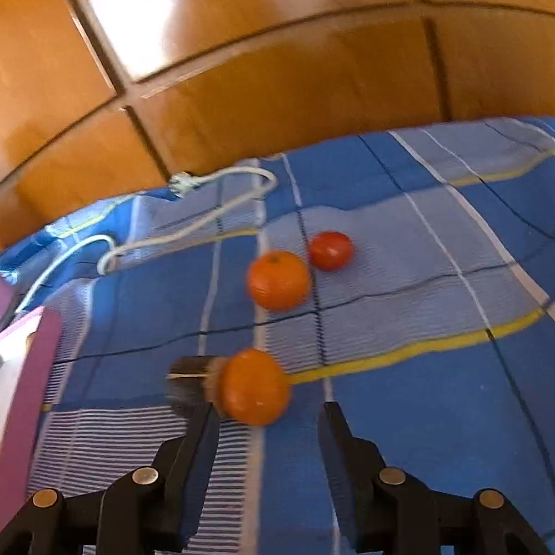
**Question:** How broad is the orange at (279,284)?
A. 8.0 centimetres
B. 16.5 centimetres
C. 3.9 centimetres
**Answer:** C.

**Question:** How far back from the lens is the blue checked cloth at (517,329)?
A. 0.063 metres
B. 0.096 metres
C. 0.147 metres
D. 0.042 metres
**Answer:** C.

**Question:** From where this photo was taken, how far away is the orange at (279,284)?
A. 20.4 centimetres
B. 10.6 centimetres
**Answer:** A.

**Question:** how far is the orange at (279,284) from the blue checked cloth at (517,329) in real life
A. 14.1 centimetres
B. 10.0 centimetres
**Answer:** A.

